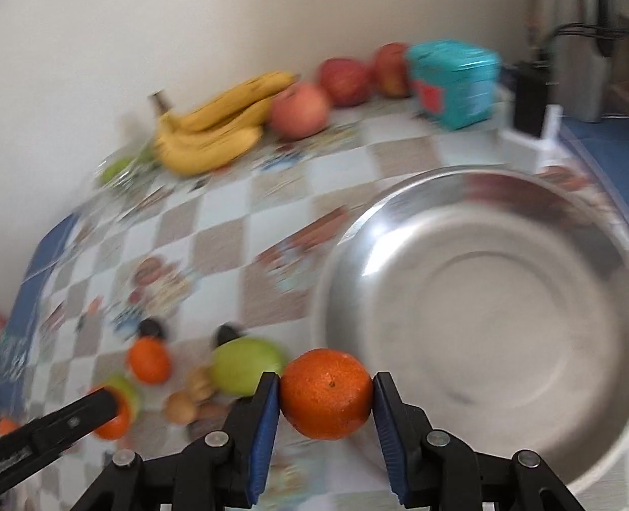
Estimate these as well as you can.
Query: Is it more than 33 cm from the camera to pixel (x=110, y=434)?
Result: nope
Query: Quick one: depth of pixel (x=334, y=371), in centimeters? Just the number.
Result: 10.5
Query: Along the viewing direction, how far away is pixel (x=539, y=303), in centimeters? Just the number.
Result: 17.1
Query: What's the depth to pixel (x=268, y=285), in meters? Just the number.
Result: 0.250
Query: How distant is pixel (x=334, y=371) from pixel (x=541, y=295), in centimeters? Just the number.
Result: 16.7
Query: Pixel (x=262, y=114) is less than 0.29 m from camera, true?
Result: nope
